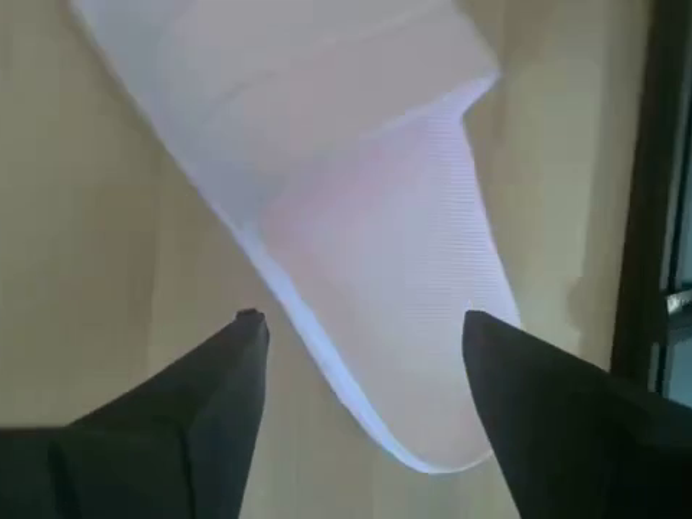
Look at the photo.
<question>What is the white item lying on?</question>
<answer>It is lying on a light wood-coloured surface.</answer>
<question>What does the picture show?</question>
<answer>A blurry view of a white, fabric-like item with a rounded end on a pale wooden-looking surface, with two dark gripper fingers in front and a dark-framed object at the right edge.</answer>
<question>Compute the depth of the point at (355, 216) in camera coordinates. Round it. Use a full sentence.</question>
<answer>The depth at the point at (355, 216) is 7 inches.</answer>
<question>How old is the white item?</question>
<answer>The photo doesn't show how old it is, so I can't tell.</answer>
